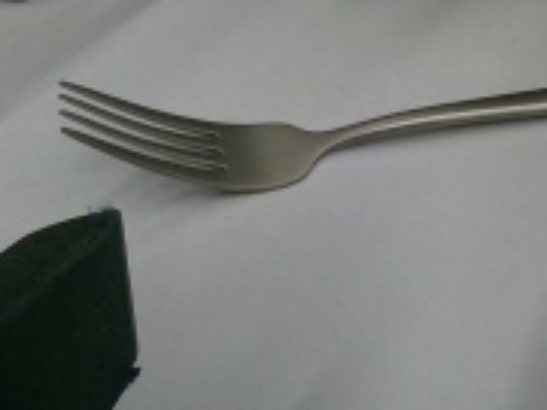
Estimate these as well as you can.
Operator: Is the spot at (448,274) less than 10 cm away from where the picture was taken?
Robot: no
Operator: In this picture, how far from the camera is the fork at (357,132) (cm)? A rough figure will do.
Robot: 18 cm
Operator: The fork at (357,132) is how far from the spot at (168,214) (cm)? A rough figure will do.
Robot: 6 cm
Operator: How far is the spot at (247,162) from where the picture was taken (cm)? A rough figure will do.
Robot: 18 cm
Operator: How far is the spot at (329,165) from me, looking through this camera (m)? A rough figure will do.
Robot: 0.18 m
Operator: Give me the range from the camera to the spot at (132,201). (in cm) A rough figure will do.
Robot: 17 cm
